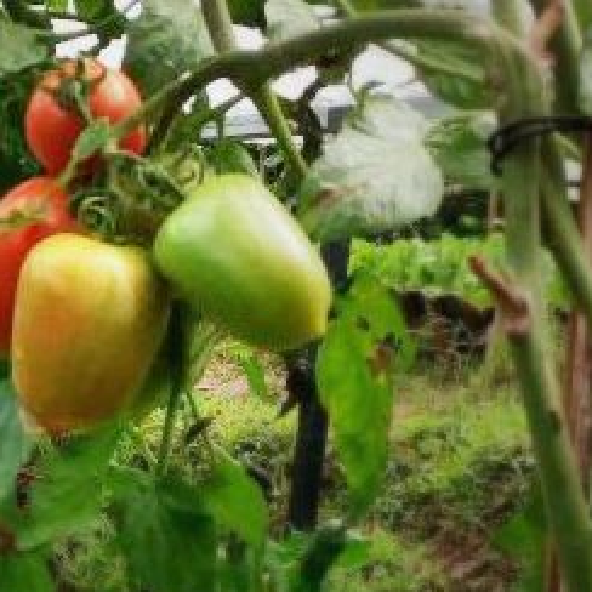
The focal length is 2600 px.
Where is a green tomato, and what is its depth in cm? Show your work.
Position in the image: (246, 263)
Opposite edges: (183, 202), (321, 336)
Size in pixels = √((321 − 183)² + (336 − 202)²) = 192 px
Real size ≈ 7.1 cm
Distance from the camera = focal length × real size ÷ size in pixels = 2600 × 7.1 ÷ 192 = 96.1 cm
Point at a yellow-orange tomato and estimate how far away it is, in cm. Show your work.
Position in the image: (86, 331)
Opposite edges: (61, 433), (105, 243)
Size in pixels = √((105 − 61)² + (433 − 243)²) = 195 px
Real size ≈ 7.3 cm
Distance from the camera = focal length × real size ÷ size in pixels = 2600 × 7.3 ÷ 195 = 97.3 cm
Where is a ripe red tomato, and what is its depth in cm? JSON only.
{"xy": [8, 258], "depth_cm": 101.2}
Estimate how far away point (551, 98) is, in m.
0.861
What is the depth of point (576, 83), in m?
0.859
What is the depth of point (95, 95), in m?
1.048
